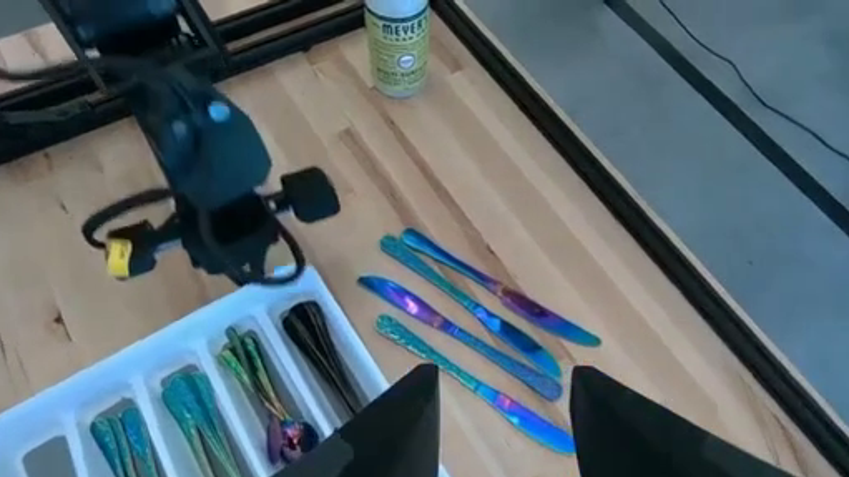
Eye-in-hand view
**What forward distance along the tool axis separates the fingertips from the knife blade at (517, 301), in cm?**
41.3 centimetres

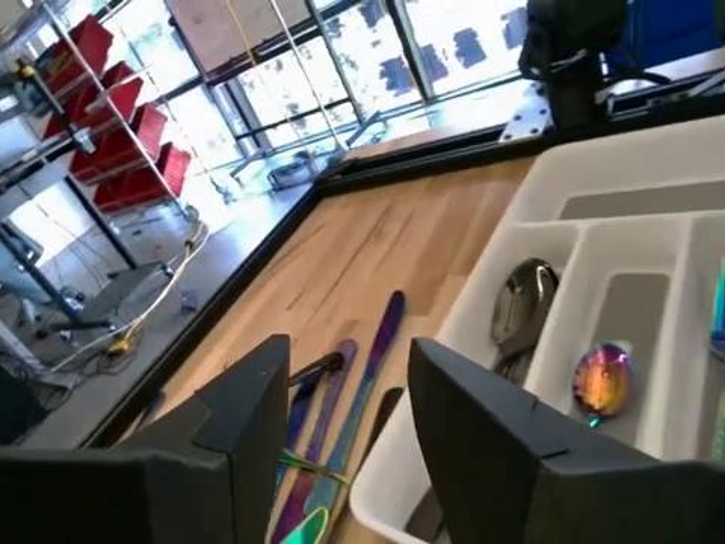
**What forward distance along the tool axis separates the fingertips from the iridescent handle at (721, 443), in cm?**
9.6 centimetres

